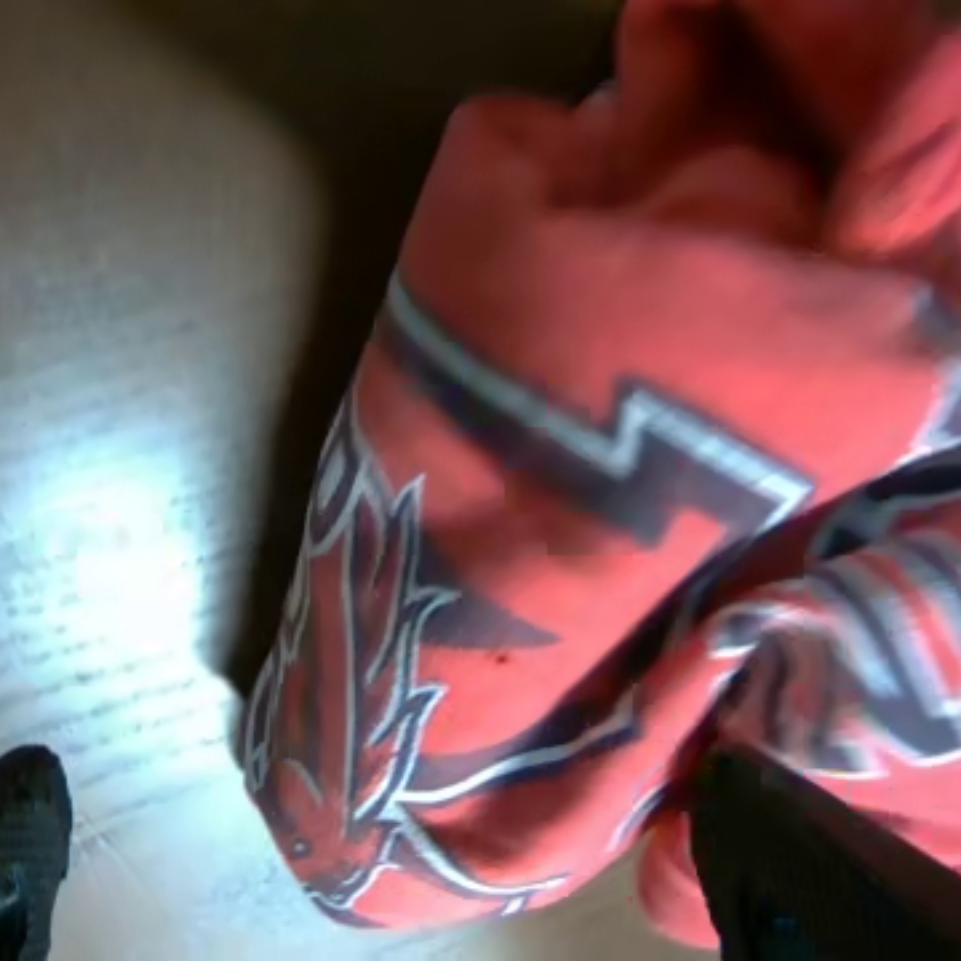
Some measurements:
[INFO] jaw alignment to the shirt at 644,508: right: 3.5 cm, up: 1.9 cm
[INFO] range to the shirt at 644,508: 11.3 cm
